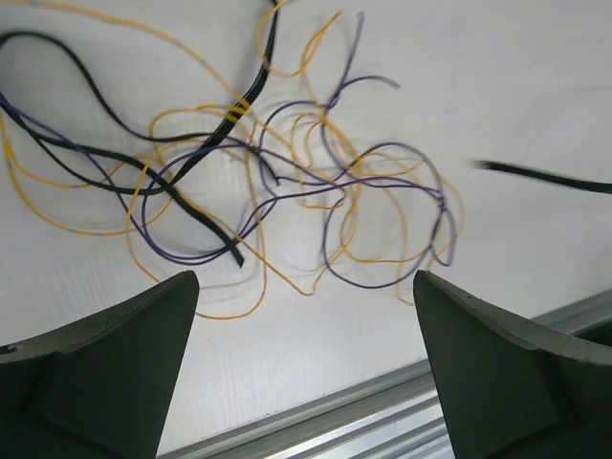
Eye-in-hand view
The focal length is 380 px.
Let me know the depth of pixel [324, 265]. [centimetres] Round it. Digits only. 29
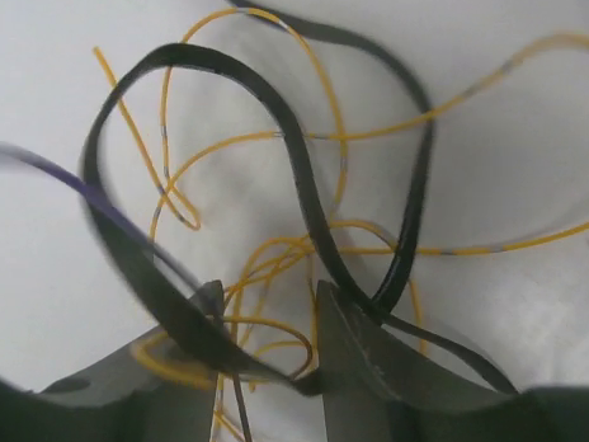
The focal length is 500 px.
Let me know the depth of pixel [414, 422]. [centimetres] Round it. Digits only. 5
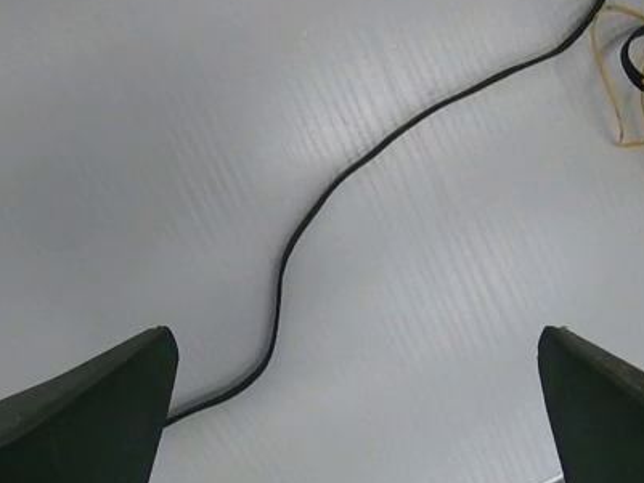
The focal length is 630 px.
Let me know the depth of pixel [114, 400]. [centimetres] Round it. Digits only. 11
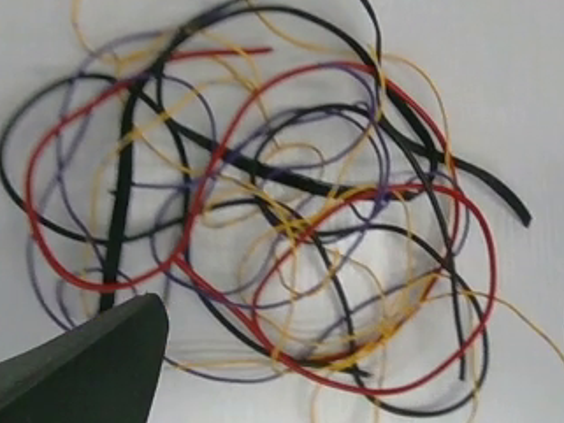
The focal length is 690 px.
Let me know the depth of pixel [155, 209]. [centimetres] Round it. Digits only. 34
